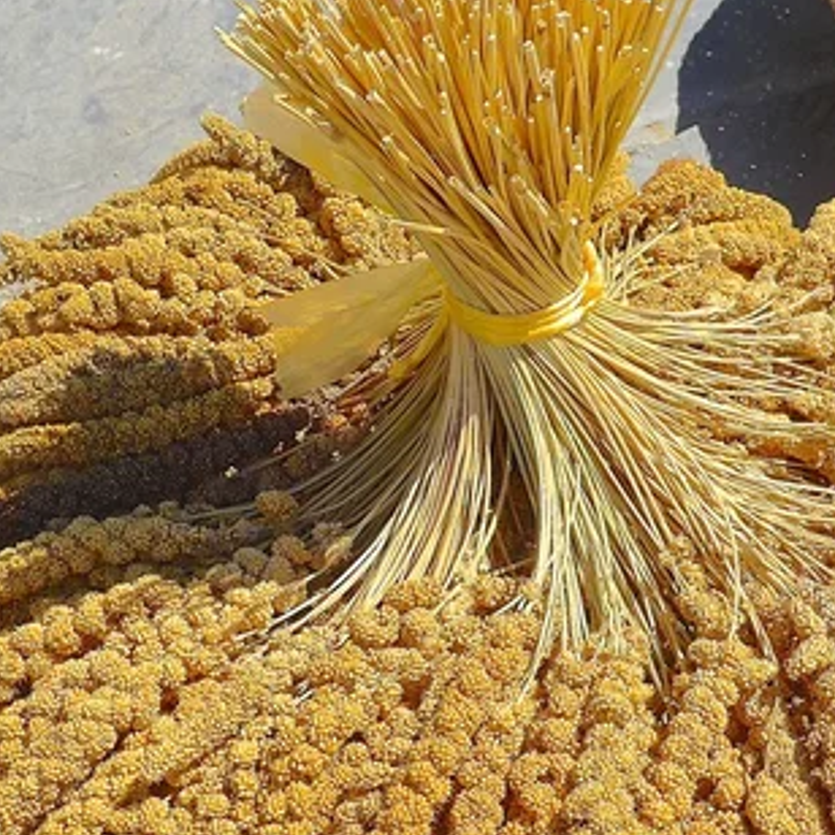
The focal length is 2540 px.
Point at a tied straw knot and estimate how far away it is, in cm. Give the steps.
Position in the image: (530, 321)
Edges: (443, 326), (603, 291)
Apparent span = sqrt((603 - 443)**2 + (326 - 291)**2) = 164 px
Actual span ~ 6.0 cm
Depth = focal length * actual span / apparent span = 2540 * 6.0 / 164 = 92.9 cm
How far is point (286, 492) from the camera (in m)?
0.96
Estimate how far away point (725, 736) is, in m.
0.89
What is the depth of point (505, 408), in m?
0.95
